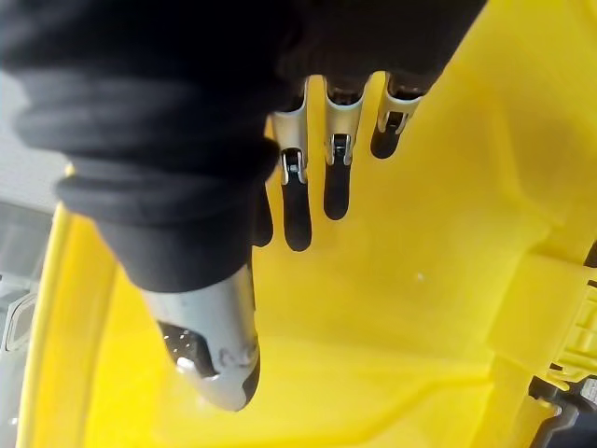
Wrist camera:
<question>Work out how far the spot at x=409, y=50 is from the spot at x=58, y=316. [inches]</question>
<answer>6.0 in</answer>
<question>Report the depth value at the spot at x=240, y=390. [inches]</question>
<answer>2.8 in</answer>
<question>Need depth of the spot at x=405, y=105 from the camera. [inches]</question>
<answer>4.3 in</answer>
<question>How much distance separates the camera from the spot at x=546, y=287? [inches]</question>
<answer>8.6 in</answer>
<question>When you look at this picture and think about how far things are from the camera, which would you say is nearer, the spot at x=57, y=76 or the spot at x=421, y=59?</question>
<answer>The spot at x=57, y=76</answer>
